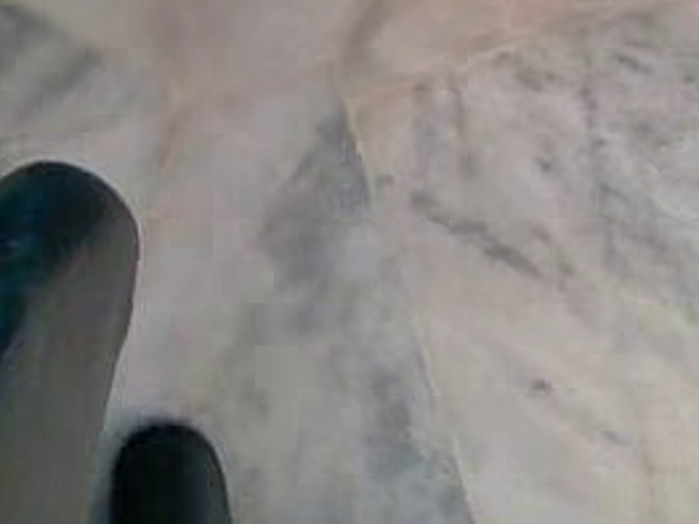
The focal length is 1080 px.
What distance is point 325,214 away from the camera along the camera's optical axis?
67.8 centimetres

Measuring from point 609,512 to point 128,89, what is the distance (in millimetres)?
397

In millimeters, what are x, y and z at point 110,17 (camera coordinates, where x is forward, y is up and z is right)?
(673, 156, -153)

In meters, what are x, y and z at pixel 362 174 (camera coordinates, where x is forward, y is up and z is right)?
(0.682, 0.056, 0.008)

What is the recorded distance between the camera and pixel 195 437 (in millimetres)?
658

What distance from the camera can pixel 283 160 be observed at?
67.7 centimetres

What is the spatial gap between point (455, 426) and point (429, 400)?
23 millimetres

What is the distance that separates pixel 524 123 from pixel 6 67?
0.332m

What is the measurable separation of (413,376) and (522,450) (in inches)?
3.18

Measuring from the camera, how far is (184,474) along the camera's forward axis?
63.7 centimetres

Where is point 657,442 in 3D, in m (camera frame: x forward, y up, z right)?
(0.692, -0.111, 0.191)

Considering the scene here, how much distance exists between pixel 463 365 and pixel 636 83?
216 mm

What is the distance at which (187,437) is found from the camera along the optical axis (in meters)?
0.655

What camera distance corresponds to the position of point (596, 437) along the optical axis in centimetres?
68.8

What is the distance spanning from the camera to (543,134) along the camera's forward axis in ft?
2.286

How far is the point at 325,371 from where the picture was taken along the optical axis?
0.671 m

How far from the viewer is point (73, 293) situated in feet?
0.265

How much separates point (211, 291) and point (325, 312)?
0.072 meters
